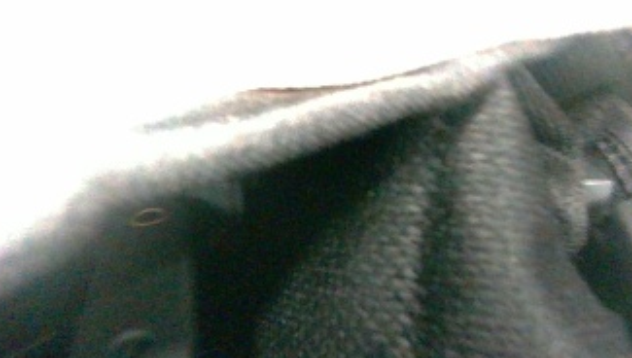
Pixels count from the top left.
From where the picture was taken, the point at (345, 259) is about 8 cm away.
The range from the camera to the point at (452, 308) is 7 cm.
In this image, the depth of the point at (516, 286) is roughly 6 cm.
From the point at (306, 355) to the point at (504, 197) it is 5 cm.
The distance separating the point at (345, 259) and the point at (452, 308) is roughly 2 cm.
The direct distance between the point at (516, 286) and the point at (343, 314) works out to 3 cm.
